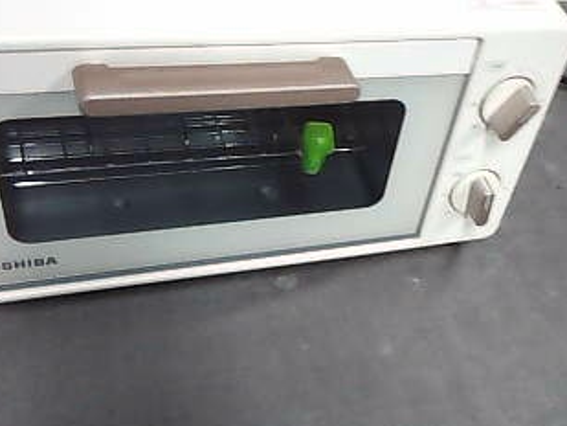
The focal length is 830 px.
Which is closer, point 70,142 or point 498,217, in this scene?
point 70,142

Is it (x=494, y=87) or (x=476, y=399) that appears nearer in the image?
(x=494, y=87)

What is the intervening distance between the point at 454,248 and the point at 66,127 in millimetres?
306

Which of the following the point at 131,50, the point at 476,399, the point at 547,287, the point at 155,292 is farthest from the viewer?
the point at 547,287

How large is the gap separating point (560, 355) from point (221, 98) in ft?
1.008

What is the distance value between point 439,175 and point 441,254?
10.1 cm

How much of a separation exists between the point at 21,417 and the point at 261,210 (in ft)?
0.598

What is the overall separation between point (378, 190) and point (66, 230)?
0.188m

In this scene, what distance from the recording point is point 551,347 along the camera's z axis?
0.565 m

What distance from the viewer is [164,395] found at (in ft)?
1.681

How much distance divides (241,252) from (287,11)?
169 mm

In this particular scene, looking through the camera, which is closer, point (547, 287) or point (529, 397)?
point (529, 397)

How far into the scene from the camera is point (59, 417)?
49.6cm

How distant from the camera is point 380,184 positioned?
0.535 meters

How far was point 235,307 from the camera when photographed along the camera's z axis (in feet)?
1.856

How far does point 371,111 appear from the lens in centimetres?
48.9

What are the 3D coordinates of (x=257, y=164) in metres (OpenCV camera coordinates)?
(-0.015, -0.029, 0.514)

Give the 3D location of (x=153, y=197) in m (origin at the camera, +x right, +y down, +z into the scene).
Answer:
(-0.073, -0.008, 0.497)

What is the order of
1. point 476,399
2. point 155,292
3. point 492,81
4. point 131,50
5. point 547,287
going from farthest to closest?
point 547,287 → point 155,292 → point 476,399 → point 492,81 → point 131,50

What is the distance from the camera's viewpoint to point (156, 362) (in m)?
0.528

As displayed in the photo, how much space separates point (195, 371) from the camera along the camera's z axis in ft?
1.726

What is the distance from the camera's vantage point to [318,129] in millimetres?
503

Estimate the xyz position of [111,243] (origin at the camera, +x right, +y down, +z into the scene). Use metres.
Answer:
(-0.100, 0.019, 0.512)
